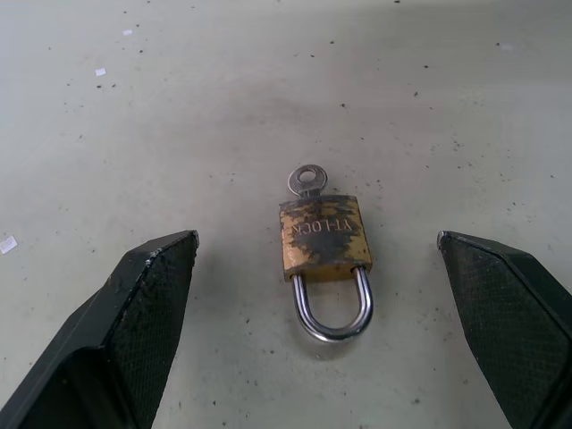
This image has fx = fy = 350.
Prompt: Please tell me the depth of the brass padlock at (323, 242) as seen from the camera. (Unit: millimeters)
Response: 95 mm

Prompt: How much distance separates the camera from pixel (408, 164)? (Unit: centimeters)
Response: 12.3 cm

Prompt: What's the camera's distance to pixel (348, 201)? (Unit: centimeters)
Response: 10.2 cm

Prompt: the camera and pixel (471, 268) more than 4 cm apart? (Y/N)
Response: Y

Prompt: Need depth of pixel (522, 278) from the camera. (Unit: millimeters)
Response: 69 mm

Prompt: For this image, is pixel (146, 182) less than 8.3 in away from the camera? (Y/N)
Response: Y

